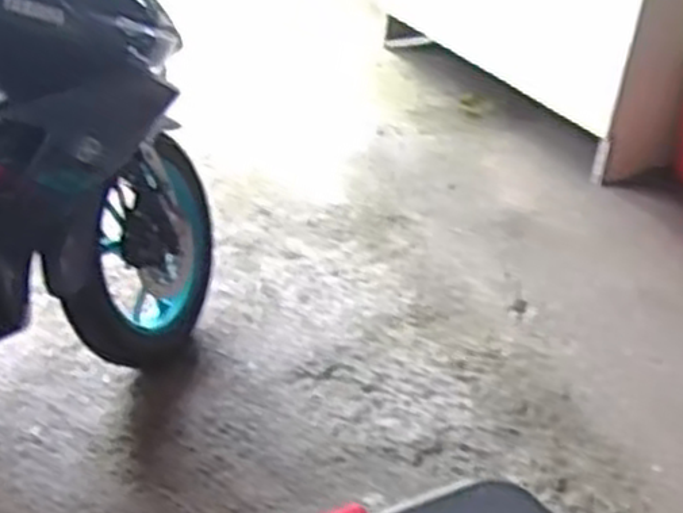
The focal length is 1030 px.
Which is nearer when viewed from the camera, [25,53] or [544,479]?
[25,53]

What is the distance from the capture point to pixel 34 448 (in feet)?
6.80

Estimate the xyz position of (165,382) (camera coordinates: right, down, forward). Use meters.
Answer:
(-0.393, 0.281, 2.276)

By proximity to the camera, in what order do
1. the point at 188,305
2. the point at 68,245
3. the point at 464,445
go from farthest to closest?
1. the point at 188,305
2. the point at 464,445
3. the point at 68,245

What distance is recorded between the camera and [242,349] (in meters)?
2.40

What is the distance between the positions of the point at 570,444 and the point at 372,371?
1.496 ft

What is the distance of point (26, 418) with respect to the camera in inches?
83.55

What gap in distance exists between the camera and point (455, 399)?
2327 mm

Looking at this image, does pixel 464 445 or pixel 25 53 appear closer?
pixel 25 53

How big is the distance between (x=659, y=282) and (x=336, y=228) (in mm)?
877

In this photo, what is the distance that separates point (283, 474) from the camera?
6.849ft

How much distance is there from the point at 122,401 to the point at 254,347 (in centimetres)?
35.0

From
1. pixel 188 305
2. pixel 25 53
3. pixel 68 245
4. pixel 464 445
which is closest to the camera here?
pixel 25 53

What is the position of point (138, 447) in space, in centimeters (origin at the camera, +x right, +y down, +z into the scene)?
(-41.6, 39.2, 208.4)

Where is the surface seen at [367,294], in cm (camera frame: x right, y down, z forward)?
(6.4, 9.8, 267.9)

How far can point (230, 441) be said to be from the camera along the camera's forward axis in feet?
6.99

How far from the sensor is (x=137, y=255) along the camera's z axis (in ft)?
7.12

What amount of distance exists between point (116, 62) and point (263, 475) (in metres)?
0.86

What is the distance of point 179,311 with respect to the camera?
7.719 ft

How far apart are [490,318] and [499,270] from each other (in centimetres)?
23.8

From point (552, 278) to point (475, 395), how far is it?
0.60 meters

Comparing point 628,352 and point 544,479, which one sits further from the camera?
point 628,352

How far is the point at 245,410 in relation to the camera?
7.294 ft
